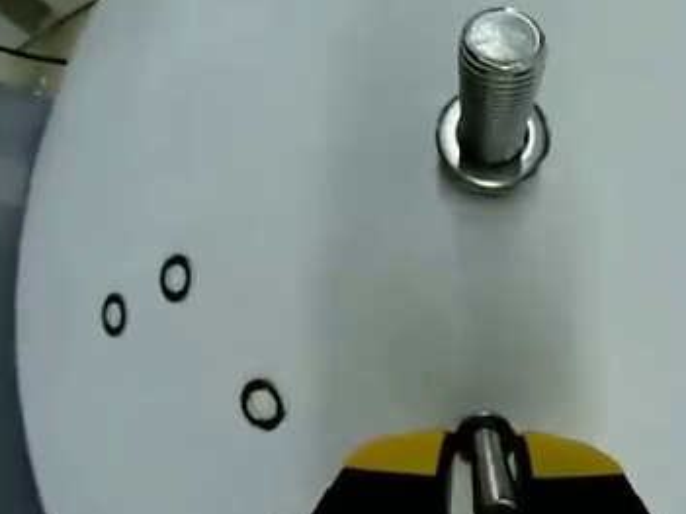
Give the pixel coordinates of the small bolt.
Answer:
(493, 485)

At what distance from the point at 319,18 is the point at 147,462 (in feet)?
0.680

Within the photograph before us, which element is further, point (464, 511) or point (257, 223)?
point (257, 223)

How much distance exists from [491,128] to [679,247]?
0.275 ft

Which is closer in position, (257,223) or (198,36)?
(257,223)

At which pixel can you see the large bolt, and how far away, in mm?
[497,106], 84 mm

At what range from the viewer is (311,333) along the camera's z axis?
0.141 meters

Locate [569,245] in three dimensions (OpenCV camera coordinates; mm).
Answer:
(73, -4, 120)

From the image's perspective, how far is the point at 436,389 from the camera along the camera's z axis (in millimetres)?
126

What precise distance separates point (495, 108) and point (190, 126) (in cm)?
13.9

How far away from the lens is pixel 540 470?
76 millimetres

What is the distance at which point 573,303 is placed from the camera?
0.117 meters

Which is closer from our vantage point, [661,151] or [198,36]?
[661,151]

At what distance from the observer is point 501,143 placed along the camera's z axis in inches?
4.01

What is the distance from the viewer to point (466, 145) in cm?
11.5

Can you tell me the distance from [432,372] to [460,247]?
0.042 meters

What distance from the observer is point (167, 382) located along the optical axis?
156 mm

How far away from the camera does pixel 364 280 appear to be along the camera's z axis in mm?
138

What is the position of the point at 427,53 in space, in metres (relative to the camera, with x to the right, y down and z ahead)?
(0.029, -0.080, 0.147)
